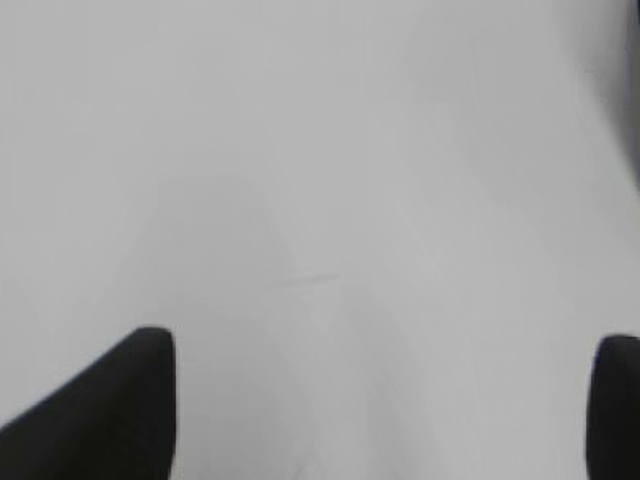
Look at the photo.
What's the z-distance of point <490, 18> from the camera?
That's 50.2 cm.
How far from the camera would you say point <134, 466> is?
Approximately 10.6 cm.
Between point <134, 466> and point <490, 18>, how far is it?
They're about 45.1 cm apart.
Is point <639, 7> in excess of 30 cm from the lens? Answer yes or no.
yes
